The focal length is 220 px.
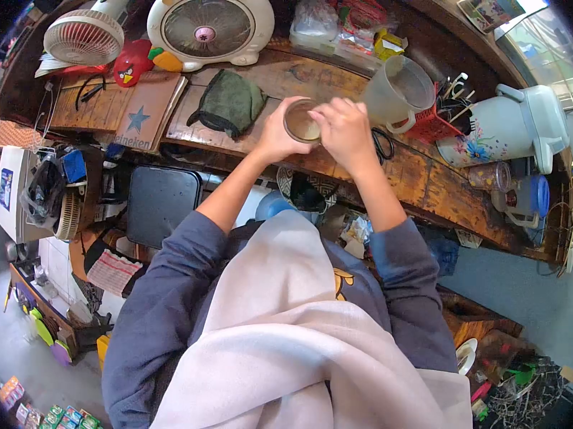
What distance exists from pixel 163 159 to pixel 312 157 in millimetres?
746

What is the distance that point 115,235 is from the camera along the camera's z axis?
87.7 cm

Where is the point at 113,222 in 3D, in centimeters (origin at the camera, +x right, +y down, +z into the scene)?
(-83.9, 2.9, 82.5)

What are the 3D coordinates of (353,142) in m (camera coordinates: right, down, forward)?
(0.087, -0.095, 0.269)

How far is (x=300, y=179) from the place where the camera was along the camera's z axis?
0.74m

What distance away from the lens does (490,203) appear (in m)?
0.53

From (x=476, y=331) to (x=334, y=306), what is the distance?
93.0 centimetres

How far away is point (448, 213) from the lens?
51.5cm

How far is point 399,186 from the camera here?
500mm

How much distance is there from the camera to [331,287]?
0.24 metres

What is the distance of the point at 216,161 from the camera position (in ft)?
2.85

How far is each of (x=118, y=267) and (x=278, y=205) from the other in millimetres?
805

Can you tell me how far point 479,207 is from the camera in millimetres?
524

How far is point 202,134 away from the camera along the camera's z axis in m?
0.45

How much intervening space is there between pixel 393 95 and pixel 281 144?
0.29m

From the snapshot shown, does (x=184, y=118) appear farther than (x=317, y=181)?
No

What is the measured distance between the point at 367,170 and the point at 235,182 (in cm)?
20.3

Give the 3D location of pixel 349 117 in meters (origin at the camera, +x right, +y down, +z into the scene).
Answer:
(0.081, -0.127, 0.258)

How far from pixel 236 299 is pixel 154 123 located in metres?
0.44
